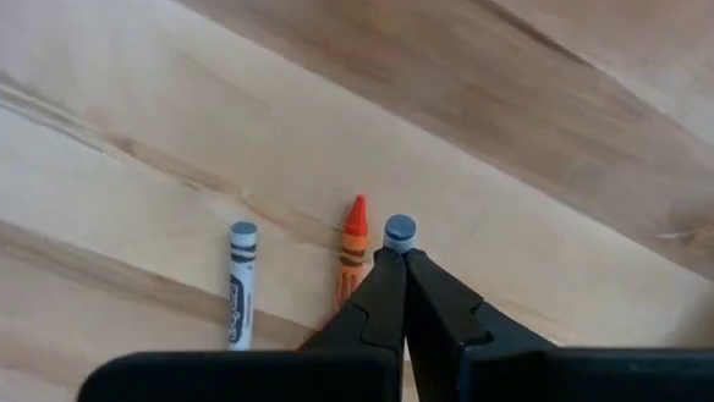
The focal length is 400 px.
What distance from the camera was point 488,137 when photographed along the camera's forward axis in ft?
0.439

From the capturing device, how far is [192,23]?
115 millimetres

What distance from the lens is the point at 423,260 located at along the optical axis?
9.6 centimetres

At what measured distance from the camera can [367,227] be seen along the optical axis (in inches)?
5.61

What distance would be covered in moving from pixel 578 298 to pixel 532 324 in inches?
0.86

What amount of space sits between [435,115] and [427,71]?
0.047ft

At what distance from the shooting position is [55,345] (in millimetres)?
152

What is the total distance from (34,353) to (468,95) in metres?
0.184

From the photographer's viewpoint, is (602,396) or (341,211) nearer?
(602,396)

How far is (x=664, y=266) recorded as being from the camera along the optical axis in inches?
6.28

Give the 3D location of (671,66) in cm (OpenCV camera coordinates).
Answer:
(10.7, -4.6, 12.9)

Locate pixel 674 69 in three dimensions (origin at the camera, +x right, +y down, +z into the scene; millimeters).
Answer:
(108, -45, 129)

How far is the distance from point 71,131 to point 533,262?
0.167 metres

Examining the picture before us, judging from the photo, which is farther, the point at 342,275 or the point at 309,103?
the point at 342,275

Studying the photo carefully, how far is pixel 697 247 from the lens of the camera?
15.7cm

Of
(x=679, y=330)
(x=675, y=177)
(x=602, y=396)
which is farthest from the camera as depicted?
(x=679, y=330)

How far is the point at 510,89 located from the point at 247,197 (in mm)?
95

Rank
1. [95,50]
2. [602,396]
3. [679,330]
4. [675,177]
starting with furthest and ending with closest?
[679,330] > [675,177] > [95,50] > [602,396]

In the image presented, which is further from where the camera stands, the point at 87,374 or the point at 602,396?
the point at 87,374

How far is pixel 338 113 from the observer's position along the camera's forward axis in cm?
12.7

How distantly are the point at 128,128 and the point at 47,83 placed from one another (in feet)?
0.080

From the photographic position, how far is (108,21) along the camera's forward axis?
4.45 inches

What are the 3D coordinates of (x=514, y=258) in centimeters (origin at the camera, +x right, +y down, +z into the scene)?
(6.1, 2.2, 15.2)
